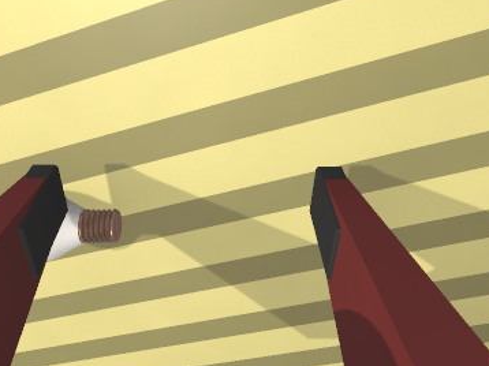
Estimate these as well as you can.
Based on this wrist cam shot, is the surface at (302, 314) left of where the TCP is now? Format: JSON
Answer: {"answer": false}
If the gripper moves 30 millimetres in the direction it points, is it still short of the surface at (302, 314), or not? Format: JSON
Answer: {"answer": false}
